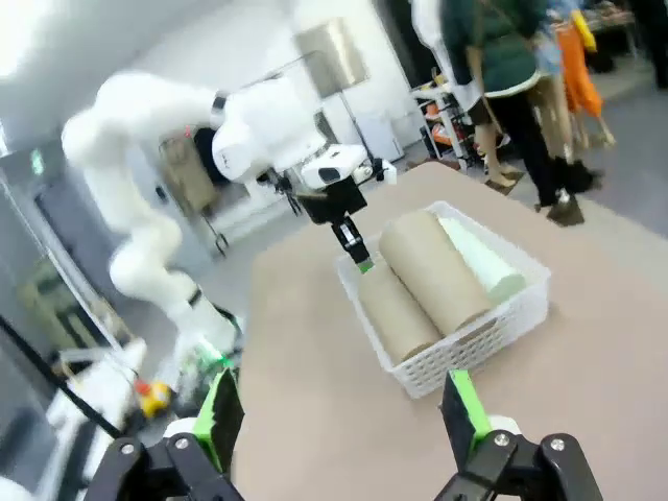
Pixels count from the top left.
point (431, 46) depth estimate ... 183.4 cm.
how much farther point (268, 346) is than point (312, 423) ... 19.5 cm.
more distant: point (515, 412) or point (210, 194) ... Point (210, 194).
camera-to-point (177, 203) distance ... 364.3 cm.
